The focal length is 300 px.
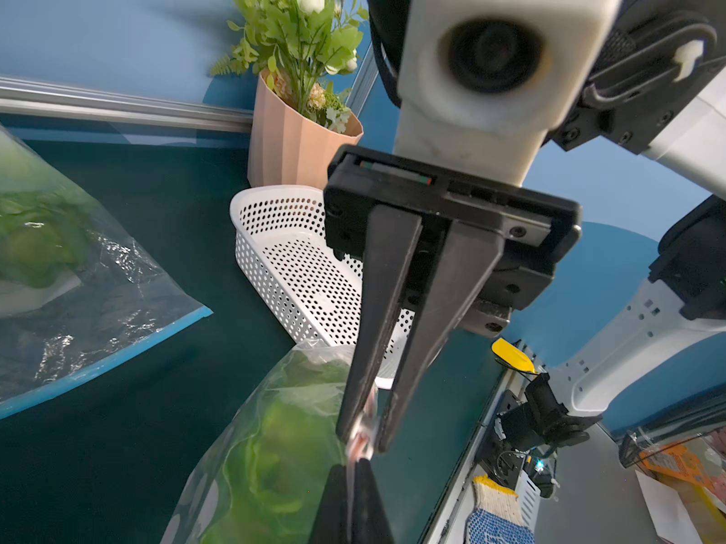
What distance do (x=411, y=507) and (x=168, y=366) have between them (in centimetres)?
32.6

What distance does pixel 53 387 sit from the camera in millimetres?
229

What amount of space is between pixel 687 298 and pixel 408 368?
368mm

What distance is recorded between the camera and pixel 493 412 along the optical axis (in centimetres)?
54.3

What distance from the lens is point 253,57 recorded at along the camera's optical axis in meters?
0.486

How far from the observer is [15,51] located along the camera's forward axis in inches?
14.22

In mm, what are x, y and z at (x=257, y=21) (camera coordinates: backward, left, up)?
(-447, 150, 327)

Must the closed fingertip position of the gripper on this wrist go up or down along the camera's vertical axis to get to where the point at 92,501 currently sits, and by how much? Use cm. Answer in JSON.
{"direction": "down", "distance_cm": 11.6}

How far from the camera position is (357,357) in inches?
4.26

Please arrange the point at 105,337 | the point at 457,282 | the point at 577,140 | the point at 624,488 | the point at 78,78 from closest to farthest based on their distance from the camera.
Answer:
the point at 457,282
the point at 577,140
the point at 105,337
the point at 78,78
the point at 624,488

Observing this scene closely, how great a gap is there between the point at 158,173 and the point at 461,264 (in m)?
0.552

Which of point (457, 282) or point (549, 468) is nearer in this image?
point (457, 282)

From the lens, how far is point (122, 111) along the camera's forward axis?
17.40 inches

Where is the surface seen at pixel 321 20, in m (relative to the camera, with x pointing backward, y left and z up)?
(-0.446, 0.059, 0.325)

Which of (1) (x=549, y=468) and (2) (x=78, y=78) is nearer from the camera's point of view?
(2) (x=78, y=78)

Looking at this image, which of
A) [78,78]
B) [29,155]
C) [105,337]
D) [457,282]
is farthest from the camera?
[78,78]

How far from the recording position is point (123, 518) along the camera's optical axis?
0.226m

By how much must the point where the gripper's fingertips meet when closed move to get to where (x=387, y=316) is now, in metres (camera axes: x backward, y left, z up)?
(-0.018, -0.013, 0.042)

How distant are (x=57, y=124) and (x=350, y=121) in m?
0.448

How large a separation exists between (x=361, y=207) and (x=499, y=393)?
58.1 centimetres

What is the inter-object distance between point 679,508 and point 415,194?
98.5 centimetres

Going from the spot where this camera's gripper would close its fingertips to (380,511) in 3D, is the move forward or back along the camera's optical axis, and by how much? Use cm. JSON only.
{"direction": "back", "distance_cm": 2.2}

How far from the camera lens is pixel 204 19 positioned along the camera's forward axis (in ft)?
1.580

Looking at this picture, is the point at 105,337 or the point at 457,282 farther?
the point at 105,337

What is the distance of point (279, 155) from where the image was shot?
1.698 feet

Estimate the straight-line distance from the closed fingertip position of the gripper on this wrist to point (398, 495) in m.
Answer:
0.339

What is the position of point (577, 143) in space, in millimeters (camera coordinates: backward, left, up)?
(-186, -121, 67)
